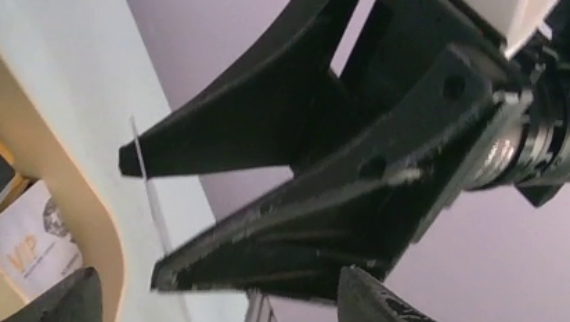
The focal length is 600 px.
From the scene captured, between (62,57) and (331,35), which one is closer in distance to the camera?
(331,35)

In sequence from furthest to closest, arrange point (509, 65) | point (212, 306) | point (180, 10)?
1. point (180, 10)
2. point (212, 306)
3. point (509, 65)

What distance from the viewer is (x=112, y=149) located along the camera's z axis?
1.555 feet

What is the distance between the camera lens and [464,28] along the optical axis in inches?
7.58

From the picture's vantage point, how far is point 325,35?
0.763 feet

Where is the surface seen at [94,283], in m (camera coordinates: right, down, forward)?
(-0.044, 0.028, 0.130)

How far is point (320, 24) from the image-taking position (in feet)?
0.748

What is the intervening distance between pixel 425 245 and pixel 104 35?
45.5 cm

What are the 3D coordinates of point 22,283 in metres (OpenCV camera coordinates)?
(-0.127, 0.059, 0.272)

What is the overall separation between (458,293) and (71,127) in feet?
1.785

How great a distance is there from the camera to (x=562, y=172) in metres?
0.258

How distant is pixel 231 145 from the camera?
248 mm

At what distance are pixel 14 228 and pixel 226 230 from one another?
146 mm

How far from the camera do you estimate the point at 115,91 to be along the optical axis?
1.690ft

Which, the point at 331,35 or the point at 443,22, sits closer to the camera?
the point at 443,22

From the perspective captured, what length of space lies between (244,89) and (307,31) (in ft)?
0.105

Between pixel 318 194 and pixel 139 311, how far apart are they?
28.7 centimetres

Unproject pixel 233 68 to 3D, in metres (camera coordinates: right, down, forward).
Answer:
(-0.021, -0.036, 0.235)

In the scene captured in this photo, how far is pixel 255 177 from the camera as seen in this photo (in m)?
0.732

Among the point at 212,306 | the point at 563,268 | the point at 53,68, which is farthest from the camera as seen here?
the point at 563,268

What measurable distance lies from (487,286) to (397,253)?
0.604 m

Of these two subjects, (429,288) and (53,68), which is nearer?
(53,68)

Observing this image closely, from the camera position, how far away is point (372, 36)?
0.232m
